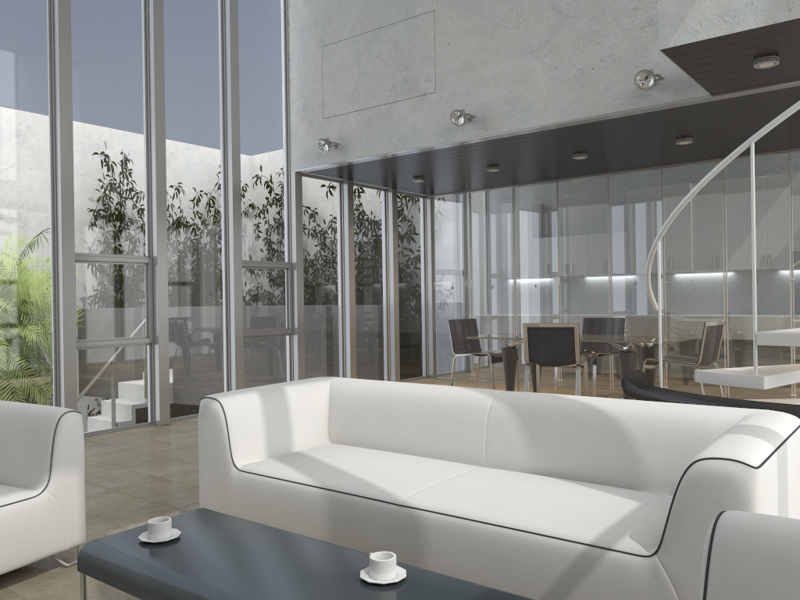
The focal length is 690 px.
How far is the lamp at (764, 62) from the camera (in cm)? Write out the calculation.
Endpoints: (752, 63), (780, 60)
True size ≈ 18.0 cm
Size in the image = √((780 − 752)² + (63 − 60)²) = 28 px
Depth = focal length × true size / size in the image = 690 × 18.0 / 28 = 443.6 cm
